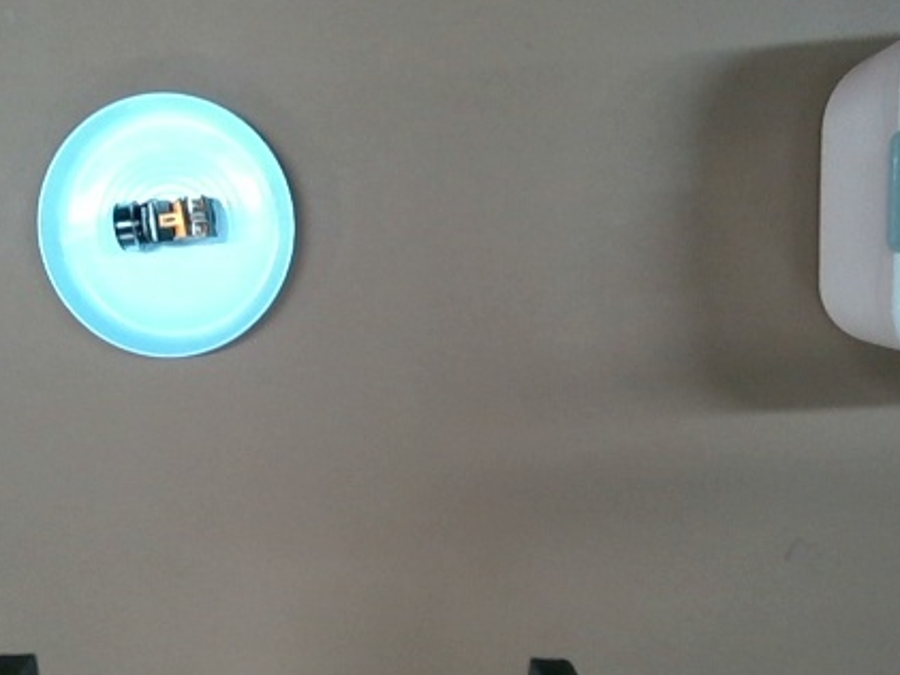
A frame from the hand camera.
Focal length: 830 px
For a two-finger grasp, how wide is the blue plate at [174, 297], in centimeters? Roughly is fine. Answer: 18 centimeters
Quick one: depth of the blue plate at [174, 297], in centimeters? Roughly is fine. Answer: 61 centimeters
